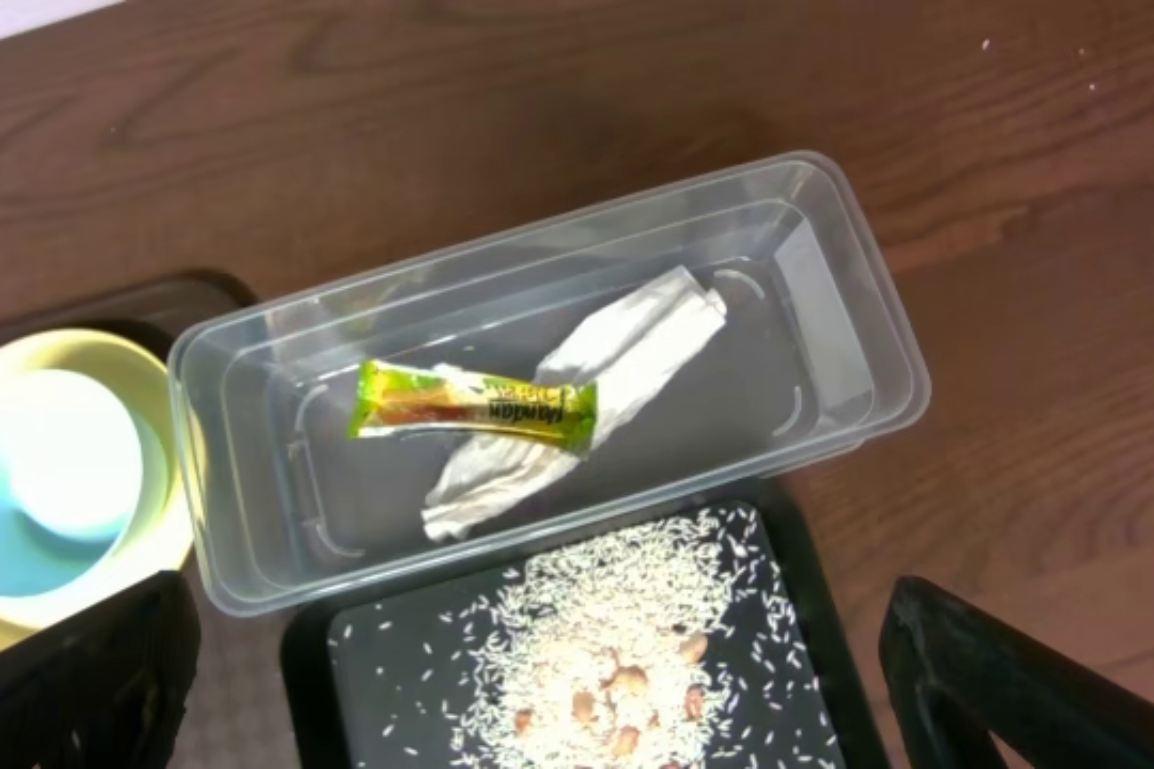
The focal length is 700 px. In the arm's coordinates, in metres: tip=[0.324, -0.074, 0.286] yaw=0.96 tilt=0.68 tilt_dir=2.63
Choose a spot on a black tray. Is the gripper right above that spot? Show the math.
Black tray: pixel (319, 703)
Going straight down, the gripper lands at: (572, 575)
Error right in the picture ≈ -0.135 m
Error up in the picture ≈ -0.068 m
Picture right, in the arm's axes = (cos(yaw), sin(yaw)) = (cos(0.96), sin(0.96)) = (0.574, 0.819)
Picture up, in the arm's axes = (-sin(yaw), cos(yaw)) = (-0.819, 0.574)
Move = error right · picture right + error up · picture up = -0.135 · (0.574, 0.819) + (-0.068) · (-0.819, 0.574) = (-0.022, -0.150) m
Goal = tip + move = (0.324, -0.074) + (-0.022, -0.150) = (0.302, -0.224) m
Distance to move = √((-0.022)² + (-0.150)²) = 0.152 m
Lined up (within 0.02 m)? 0.152 ≥ 0.02, so no
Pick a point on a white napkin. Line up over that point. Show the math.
White napkin: pixel (633, 342)
Going straight down, the gripper lands at: (572, 575)
Error right in the picture ≈ 0.034 m
Error up in the picture ≈ 0.124 m
Picture right, in the arm's axes = (cos(yaw), sin(yaw)) = (cos(0.96), sin(0.96)) = (0.574, 0.819)
Picture up, in the arm's axes = (-sin(yaw), cos(yaw)) = (-0.819, 0.574)
Move = error right · picture right + error up · picture up = 0.034 · (0.574, 0.819) + 0.124 · (-0.819, 0.574) = (-0.082, 0.099) m
Goal = tip + move = (0.324, -0.074) + (-0.082, 0.099) = (0.242, 0.025) m
Distance to move = √((-0.082)² + 0.099²) = 0.129 m
Lined up already (within 0.02 m)? 0.129 ≥ 0.02, so no
